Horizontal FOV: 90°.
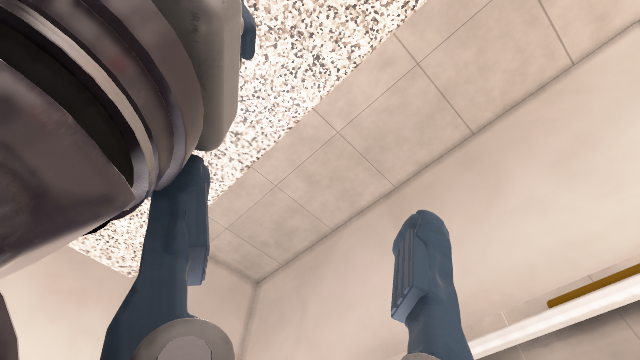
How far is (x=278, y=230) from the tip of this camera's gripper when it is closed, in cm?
180.4

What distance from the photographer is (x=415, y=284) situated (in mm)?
92

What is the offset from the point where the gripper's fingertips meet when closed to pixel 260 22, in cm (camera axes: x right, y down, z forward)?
(-8.4, -24.4, 35.5)

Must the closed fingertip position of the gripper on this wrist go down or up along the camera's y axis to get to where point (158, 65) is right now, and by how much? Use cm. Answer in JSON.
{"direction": "up", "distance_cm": 3.4}

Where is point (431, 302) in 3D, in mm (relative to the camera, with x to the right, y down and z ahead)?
(31, 34, 89)

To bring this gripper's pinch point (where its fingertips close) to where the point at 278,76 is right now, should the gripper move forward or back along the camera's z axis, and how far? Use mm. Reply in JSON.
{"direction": "forward", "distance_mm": 400}

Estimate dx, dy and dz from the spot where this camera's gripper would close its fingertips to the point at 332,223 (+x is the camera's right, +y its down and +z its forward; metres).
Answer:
(0.076, 0.240, 1.722)

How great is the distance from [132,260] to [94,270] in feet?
3.119

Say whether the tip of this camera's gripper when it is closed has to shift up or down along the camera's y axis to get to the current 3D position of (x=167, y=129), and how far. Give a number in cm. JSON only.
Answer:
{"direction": "up", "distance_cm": 2.2}

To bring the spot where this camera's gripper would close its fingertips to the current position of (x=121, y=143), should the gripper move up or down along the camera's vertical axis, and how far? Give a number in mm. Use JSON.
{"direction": "up", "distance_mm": 17}

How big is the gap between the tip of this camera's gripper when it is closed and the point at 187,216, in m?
0.047

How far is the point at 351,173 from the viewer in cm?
164.4

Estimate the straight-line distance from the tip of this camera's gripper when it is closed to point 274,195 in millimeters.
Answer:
1636

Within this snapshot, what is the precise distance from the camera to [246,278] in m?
2.138

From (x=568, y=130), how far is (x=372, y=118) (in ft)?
2.398

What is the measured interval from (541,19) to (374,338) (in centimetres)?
136.5

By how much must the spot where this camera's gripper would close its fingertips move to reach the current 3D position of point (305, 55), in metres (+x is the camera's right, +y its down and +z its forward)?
(-0.018, -0.205, 0.380)

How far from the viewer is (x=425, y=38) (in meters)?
1.270

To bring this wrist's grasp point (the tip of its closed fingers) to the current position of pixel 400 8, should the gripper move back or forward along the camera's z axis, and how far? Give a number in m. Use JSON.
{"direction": "forward", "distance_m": 0.339}

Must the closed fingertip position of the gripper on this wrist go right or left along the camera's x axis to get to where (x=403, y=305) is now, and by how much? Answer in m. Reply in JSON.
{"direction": "right", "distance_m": 0.029}
